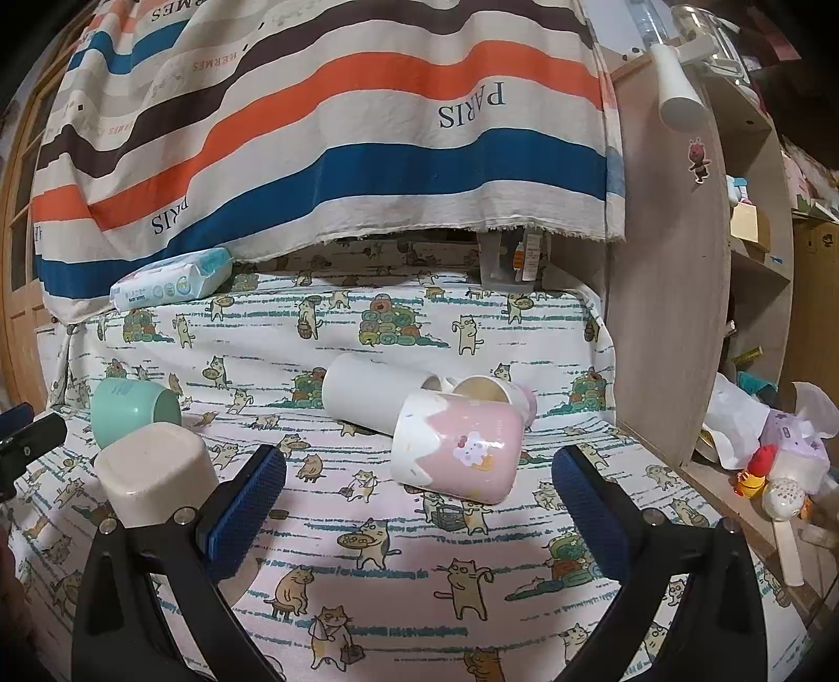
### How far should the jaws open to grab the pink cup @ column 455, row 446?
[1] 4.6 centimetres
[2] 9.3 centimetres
[2]

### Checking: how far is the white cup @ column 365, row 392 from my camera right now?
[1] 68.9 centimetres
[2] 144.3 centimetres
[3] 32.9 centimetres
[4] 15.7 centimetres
[3]

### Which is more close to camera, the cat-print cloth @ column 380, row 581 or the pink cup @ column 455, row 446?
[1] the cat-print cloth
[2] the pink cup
[1]

